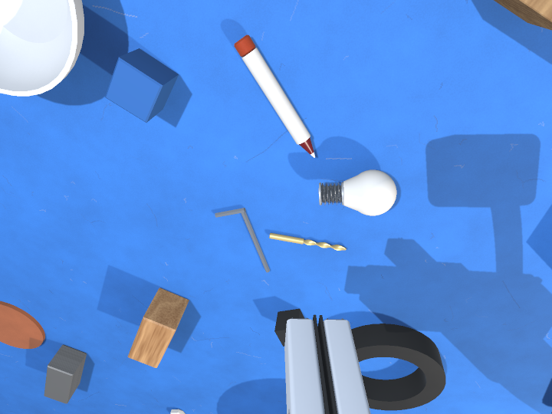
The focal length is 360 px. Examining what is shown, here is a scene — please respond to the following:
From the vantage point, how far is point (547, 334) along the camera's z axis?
32.3cm

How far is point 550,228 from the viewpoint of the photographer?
0.264 m

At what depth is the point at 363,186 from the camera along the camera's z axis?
0.780 ft

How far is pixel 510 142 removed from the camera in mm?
234

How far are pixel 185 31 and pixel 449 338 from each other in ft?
1.131

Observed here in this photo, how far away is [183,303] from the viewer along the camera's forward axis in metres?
0.359

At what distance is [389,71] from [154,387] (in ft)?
1.541

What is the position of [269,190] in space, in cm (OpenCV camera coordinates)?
(-0.5, -1.3, 28.0)

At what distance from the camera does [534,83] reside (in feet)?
0.698

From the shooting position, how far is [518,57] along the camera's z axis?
20.6cm

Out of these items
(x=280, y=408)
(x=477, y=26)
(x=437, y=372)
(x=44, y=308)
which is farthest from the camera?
(x=280, y=408)

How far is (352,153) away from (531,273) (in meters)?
0.180

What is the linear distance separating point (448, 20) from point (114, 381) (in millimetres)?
538

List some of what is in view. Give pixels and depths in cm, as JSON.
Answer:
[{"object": "marker", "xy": [274, 92], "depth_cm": 22.6}, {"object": "bulb", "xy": [362, 192], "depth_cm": 23.8}, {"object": "block", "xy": [158, 327], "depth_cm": 33.4}, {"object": "hex key", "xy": [250, 231], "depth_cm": 30.0}, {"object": "cube", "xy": [141, 84], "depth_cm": 21.7}]

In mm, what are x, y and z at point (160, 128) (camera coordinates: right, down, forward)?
(-84, -57, 263)

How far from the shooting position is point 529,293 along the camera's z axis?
0.985 feet

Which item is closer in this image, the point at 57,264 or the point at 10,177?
the point at 10,177

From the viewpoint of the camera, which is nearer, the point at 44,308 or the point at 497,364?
the point at 497,364
